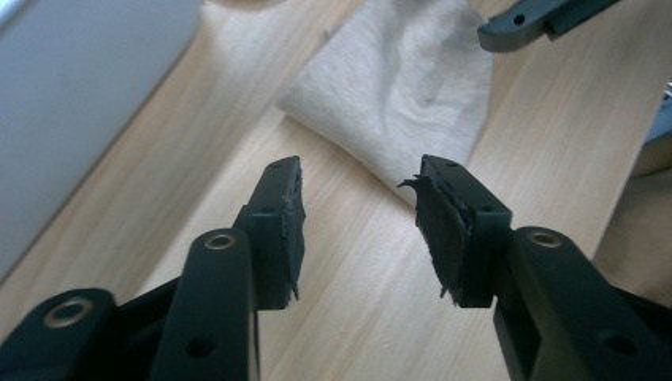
Query: How far away from the viewer does pixel (106, 157) sit (m)? Just the number.
Result: 0.148
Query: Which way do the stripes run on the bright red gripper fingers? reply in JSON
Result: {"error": "the gripper fingers are black, not bright red, and have no stripes"}
Query: Distance of the point @ (404, 88) from the lens (m)? Just the number.
Result: 0.164
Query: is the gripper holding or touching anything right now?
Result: No, the jaws are open with nothing between them.
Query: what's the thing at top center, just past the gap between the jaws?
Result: Folded light grey cloth
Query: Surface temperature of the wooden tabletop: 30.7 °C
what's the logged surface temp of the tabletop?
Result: The tabletop's surface temperature is logged as 30.7 °C.
